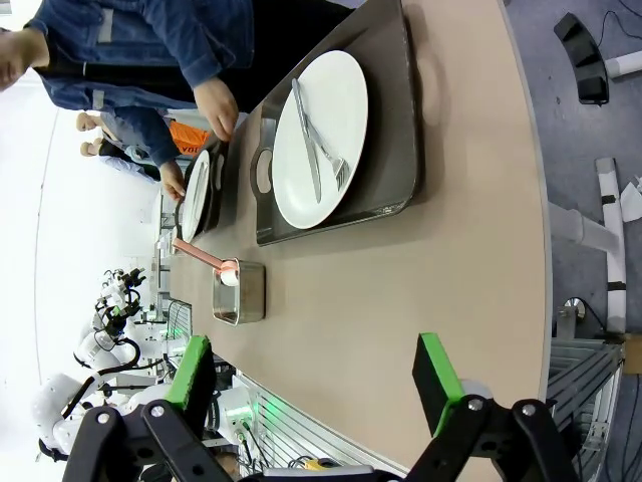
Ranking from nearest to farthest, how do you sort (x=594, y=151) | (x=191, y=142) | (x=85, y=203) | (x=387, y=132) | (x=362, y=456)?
1. (x=387, y=132)
2. (x=362, y=456)
3. (x=594, y=151)
4. (x=191, y=142)
5. (x=85, y=203)

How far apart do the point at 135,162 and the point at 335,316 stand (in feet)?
10.89

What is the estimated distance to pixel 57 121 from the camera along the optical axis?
3831 mm

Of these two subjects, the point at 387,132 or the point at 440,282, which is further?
the point at 387,132

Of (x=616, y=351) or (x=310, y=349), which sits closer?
(x=310, y=349)

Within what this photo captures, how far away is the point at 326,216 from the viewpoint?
0.45 meters

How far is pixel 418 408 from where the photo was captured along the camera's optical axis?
33.2 centimetres

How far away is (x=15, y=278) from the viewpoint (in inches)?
139.75

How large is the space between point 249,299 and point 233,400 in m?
0.58

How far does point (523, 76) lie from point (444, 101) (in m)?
0.09

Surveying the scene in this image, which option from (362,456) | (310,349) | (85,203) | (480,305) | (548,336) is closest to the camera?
(548,336)

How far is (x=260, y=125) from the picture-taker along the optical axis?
75.1 cm

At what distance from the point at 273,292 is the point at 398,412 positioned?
338 millimetres

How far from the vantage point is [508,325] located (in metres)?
0.26

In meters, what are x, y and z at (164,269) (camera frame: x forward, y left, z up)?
(4.176, 1.944, -0.268)

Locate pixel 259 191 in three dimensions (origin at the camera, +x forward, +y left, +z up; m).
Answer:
(0.688, 0.121, 0.109)

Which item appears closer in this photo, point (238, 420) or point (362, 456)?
point (362, 456)

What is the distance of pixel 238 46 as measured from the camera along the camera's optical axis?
75.5cm

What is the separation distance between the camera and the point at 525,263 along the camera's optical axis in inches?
9.91

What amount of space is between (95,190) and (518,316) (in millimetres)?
5241

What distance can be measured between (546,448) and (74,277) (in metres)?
5.29

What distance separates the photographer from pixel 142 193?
4.71 m

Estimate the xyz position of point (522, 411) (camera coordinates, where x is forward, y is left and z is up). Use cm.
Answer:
(9.5, -6.3, -5.2)
